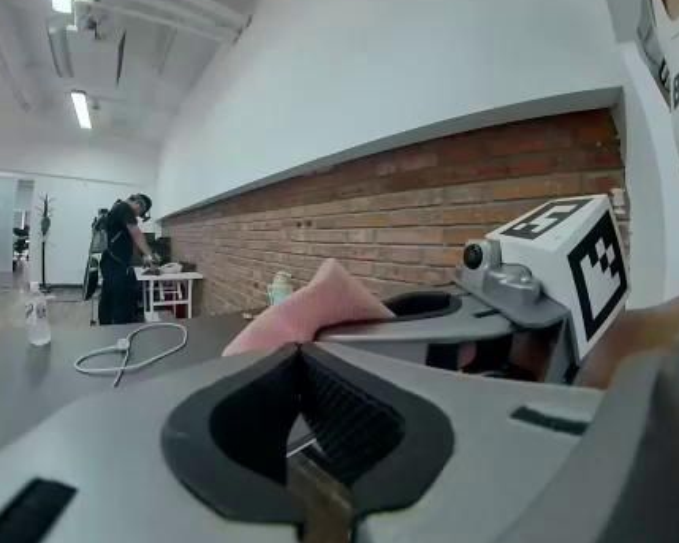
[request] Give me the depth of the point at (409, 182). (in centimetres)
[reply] 73.8
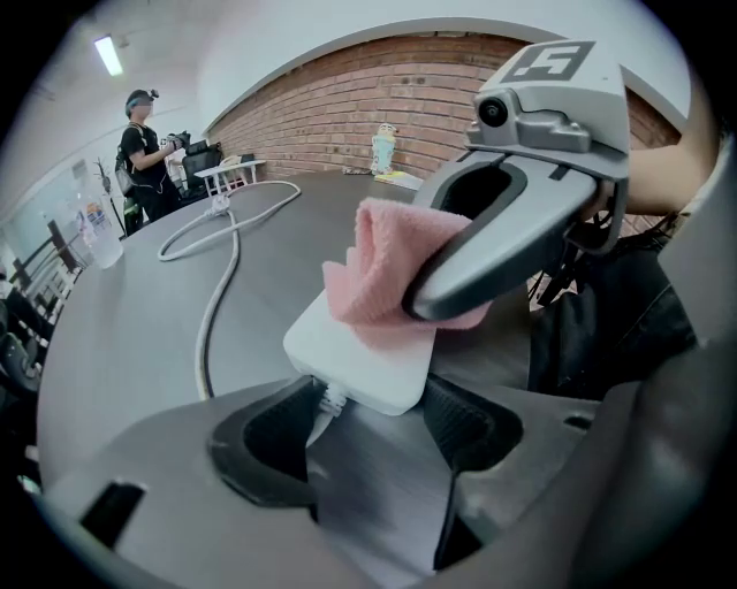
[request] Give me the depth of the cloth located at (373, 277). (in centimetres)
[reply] 6.8
